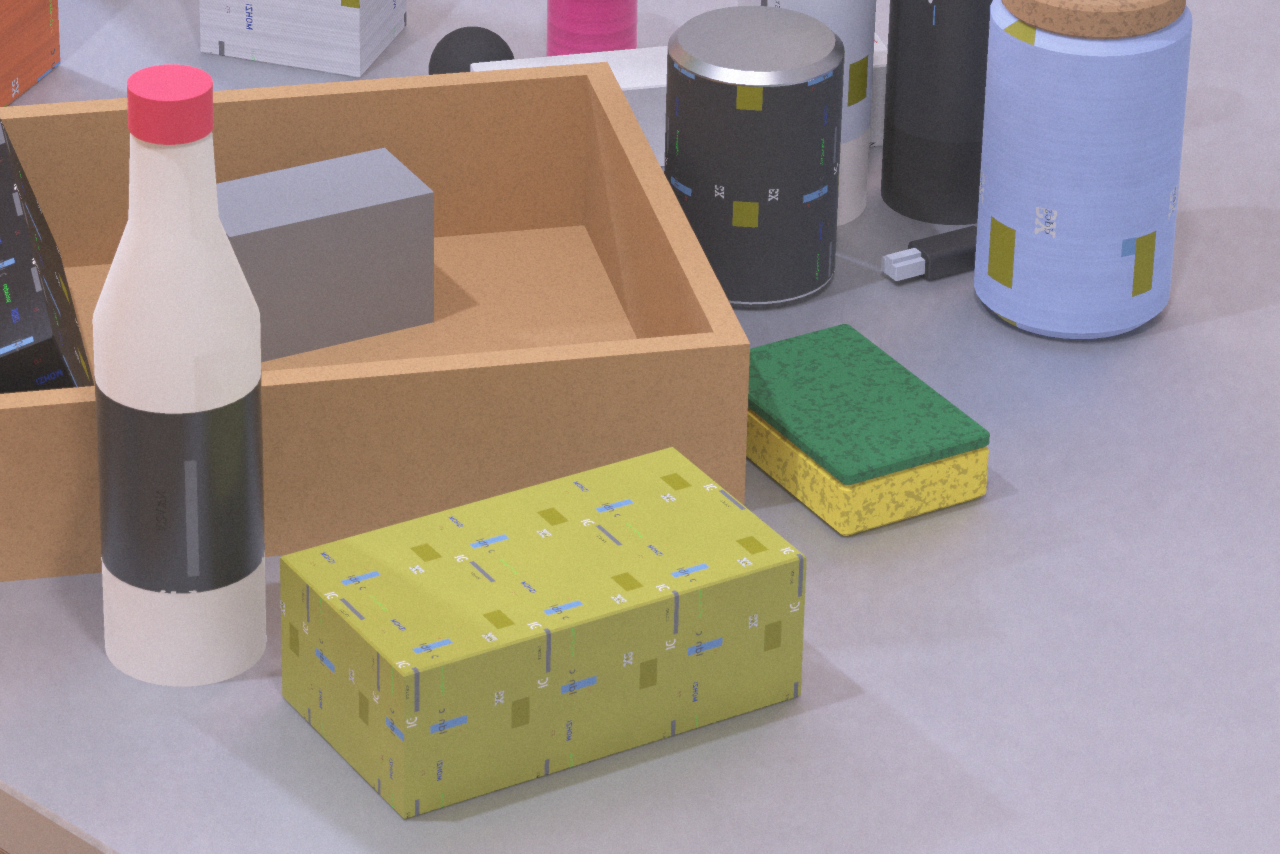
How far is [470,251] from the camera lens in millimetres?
2116

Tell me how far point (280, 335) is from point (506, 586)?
29.6cm

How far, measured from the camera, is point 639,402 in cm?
189.8

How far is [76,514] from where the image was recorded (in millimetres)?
1868

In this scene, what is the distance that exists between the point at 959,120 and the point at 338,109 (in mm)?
269

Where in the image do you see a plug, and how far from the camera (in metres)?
(934, 256), 2.102 metres

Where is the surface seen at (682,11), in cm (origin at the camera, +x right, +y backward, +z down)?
(2.0, -234.5, -19.8)

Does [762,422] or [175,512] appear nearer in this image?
[175,512]

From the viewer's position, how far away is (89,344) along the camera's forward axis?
203.6 cm

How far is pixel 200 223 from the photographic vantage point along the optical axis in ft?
5.71

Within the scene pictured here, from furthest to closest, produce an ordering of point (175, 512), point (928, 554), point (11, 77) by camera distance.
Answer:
point (11, 77)
point (928, 554)
point (175, 512)

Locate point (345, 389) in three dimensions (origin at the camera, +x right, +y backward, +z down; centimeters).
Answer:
(-11.2, -186.7, -1.4)

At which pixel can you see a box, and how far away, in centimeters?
(540, 629), 173.7 centimeters

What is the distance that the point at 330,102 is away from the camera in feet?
6.84

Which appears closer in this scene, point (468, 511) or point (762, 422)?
point (468, 511)

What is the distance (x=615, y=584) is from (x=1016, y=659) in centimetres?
17.1

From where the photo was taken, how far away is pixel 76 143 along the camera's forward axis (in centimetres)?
206.8

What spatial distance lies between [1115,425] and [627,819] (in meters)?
0.35

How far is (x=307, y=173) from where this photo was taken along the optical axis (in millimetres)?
2042
